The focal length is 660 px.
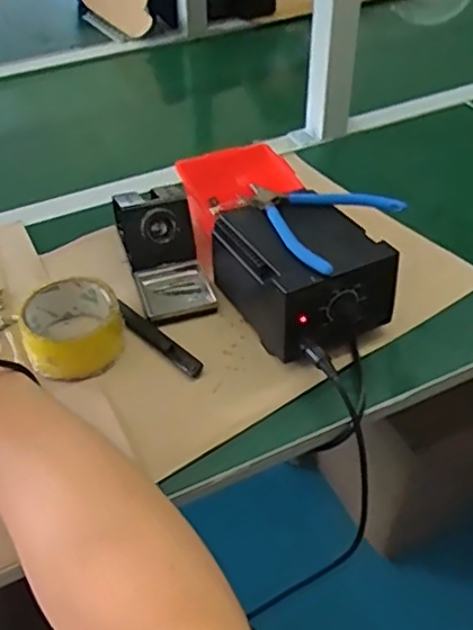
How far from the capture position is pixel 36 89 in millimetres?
1108

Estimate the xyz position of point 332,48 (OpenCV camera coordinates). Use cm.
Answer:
(11.7, -32.4, 80.9)

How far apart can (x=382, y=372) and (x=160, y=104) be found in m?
0.873

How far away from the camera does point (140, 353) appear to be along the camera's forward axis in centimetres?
61.3

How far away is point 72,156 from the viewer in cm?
121.5

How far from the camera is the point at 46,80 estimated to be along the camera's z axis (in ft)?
3.666

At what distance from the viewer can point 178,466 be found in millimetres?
516

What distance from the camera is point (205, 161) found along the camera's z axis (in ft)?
2.450

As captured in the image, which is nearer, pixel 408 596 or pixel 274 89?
pixel 408 596

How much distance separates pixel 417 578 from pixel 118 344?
86.4 cm

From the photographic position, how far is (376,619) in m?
1.143

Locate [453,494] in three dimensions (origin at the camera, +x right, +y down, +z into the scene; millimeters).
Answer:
(383, 318, 1193)

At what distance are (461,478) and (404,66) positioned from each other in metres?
0.896

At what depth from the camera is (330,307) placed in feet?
1.865

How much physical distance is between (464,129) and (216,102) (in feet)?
1.974

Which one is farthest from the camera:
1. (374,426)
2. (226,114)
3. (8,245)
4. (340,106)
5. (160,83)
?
(226,114)

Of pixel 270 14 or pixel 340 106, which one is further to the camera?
pixel 270 14

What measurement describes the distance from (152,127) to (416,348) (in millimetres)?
877

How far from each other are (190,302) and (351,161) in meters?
0.359

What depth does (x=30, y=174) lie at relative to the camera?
3.813 feet

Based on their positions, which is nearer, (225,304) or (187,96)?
(225,304)

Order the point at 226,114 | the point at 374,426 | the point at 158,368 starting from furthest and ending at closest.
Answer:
the point at 226,114, the point at 374,426, the point at 158,368

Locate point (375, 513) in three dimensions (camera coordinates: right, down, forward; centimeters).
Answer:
(24.3, 34.8, 117.5)
